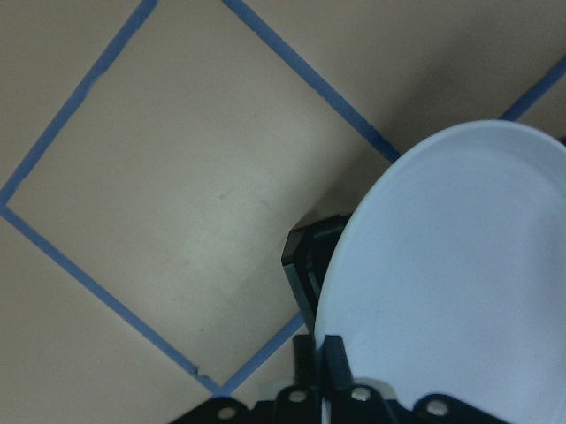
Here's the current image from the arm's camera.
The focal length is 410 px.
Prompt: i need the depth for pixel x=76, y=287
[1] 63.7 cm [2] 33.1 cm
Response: 2

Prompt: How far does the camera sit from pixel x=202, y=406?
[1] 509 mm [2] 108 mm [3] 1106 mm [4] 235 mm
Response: 2

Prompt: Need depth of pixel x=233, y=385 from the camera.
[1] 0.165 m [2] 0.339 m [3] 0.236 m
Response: 2

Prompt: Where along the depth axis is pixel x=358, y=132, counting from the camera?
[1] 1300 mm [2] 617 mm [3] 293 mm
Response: 3

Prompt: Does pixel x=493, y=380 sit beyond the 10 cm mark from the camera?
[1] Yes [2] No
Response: 1

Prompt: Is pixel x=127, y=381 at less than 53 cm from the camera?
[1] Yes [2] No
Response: 1

